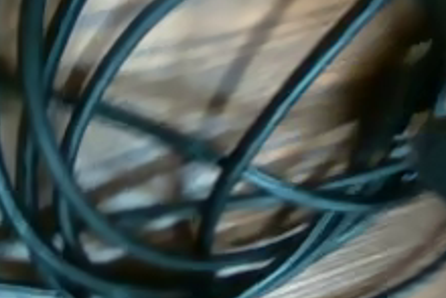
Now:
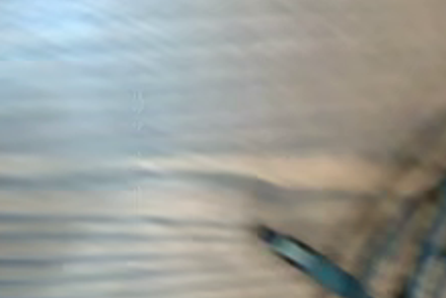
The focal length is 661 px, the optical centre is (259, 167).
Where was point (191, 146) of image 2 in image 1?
out of view
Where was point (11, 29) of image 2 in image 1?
out of view
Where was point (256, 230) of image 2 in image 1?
out of view
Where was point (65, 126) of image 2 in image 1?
out of view
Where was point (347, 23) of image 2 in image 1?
out of view
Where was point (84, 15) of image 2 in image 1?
out of view
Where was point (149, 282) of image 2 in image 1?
out of view
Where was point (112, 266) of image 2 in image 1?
out of view
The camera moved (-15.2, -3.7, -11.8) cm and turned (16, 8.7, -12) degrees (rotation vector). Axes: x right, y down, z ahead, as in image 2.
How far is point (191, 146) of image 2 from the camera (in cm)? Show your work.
In image 1: out of view, so can't triangulate
Estimated depth ≈ 19.5 cm
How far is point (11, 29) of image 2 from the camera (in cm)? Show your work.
In image 1: out of view, so can't triangulate
Estimated depth ≈ 16.6 cm
